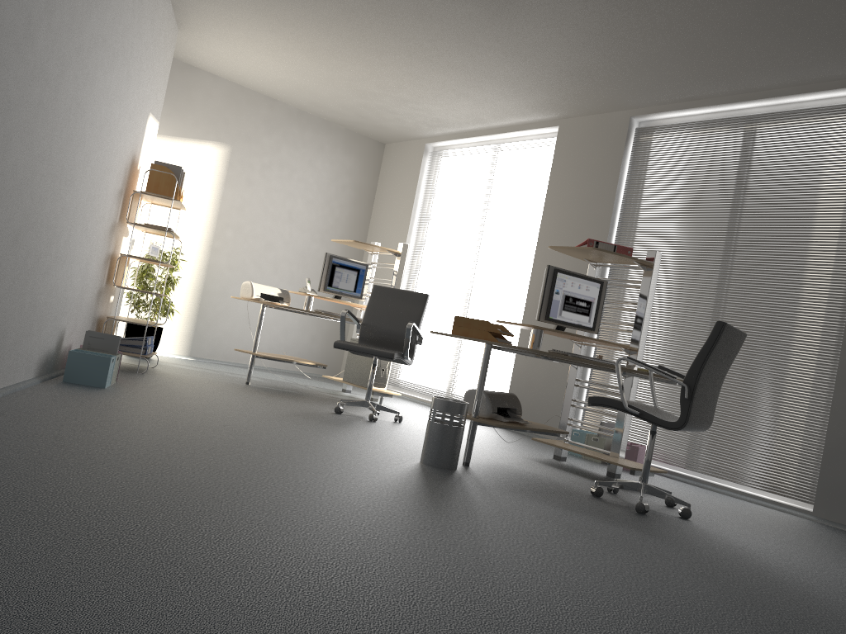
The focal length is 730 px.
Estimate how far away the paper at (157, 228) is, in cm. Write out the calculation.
Opposite edges: (142, 225), (174, 231)
Physical span ≈ 26.9 cm
Span in pixels = √((174 - 142)² + (231 - 225)²) = 33 px
Depth = focal length · physical span / span in pixels = 730 · 26.9 / 33 = 595.1 cm
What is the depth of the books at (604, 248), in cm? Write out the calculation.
Opposite edges: (580, 243), (632, 253)
Physical span ≈ 36.5 cm
Span in pixels = √((632 - 580)² + (253 - 243)²) = 53 px
Depth = focal length · physical span / span in pixels = 730 · 36.5 / 53 = 502.7 cm
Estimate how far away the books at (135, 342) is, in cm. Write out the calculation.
Opposite edges: (120, 341), (153, 341)
Physical span ≈ 26.9 cm
Span in pixels = 153 - 120 = 33 px
Depth = focal length · physical span / span in pixels = 730 · 26.9 / 33 = 595.1 cm
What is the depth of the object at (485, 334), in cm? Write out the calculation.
Opposite edges: (451, 332), (510, 342)
Physical span ≈ 36.1 cm
Span in pixels = √((510 - 451)² + (342 - 332)²) = 60 px
Depth = focal length · physical span / span in pixels = 730 · 36.1 / 60 = 439.2 cm
